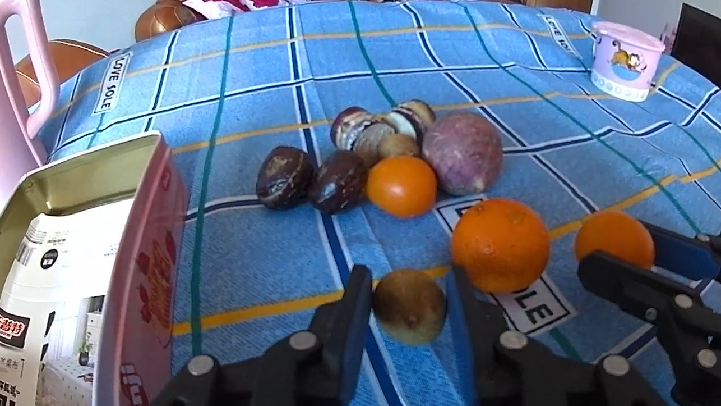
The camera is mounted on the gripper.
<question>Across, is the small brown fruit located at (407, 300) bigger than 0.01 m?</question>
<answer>yes</answer>
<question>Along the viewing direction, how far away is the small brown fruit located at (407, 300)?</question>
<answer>~0.113 m</answer>
